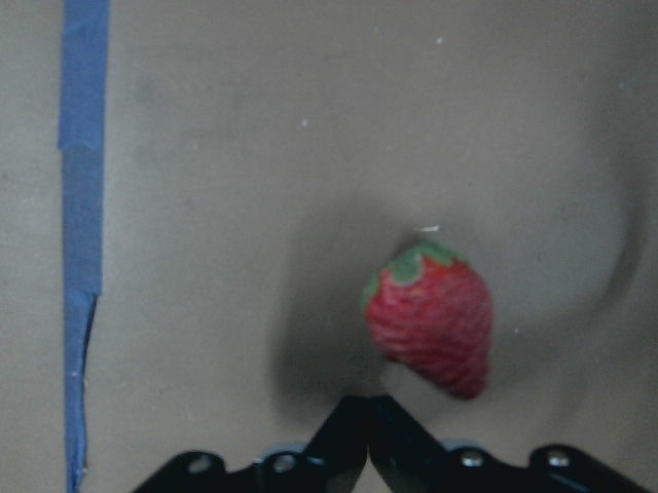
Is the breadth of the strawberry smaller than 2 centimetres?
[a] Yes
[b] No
b
